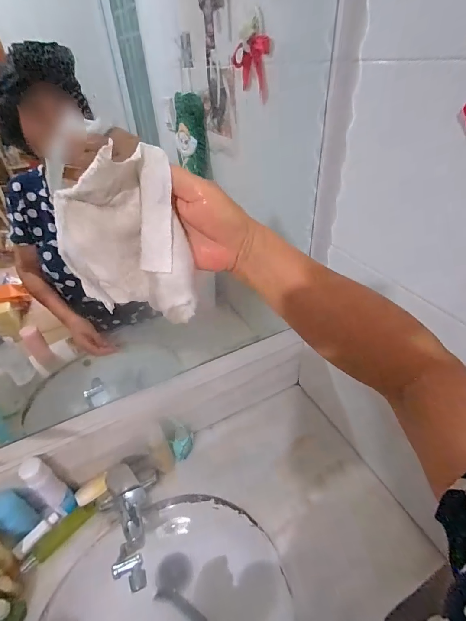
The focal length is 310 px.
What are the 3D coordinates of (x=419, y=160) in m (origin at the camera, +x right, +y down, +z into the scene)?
(0.218, -0.176, 0.368)

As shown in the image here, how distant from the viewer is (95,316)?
1.009 metres

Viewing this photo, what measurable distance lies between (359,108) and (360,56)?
0.055 metres

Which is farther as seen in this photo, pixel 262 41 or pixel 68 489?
pixel 68 489

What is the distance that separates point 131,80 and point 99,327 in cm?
121.7

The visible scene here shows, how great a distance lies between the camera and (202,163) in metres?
0.884

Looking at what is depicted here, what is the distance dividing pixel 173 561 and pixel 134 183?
771 millimetres

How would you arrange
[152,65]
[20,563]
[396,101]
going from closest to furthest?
[396,101] < [20,563] < [152,65]

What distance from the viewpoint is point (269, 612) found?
0.599 m

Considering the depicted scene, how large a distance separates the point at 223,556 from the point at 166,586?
132 mm

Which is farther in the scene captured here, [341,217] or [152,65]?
[152,65]

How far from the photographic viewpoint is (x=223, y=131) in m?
0.757

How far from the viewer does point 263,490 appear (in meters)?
0.687

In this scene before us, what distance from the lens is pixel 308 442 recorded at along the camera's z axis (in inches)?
27.80

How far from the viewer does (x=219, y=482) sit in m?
0.700

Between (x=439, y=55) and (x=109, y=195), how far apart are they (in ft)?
1.155

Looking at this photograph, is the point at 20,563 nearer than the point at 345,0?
No

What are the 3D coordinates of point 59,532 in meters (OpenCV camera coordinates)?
(-0.325, 0.415, 0.591)

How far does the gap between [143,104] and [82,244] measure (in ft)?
5.042

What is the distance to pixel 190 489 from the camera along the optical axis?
68.4 cm

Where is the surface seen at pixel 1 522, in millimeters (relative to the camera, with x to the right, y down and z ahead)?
(-404, 369, 551)

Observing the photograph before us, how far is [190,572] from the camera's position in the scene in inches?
26.35

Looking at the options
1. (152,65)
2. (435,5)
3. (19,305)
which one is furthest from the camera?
(19,305)
